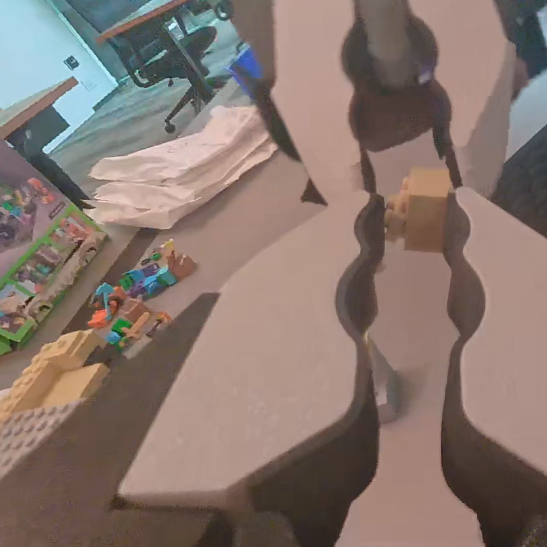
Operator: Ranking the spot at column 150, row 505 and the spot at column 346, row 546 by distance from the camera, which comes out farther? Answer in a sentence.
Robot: The spot at column 346, row 546 is deeper.
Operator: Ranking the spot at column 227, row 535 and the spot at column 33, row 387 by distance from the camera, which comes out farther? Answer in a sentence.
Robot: The spot at column 33, row 387 is deeper.
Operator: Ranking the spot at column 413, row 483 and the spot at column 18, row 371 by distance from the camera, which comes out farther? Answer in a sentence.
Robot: The spot at column 18, row 371 is deeper.
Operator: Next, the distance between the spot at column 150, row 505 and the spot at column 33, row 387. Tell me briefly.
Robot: Roughly 28.9cm.
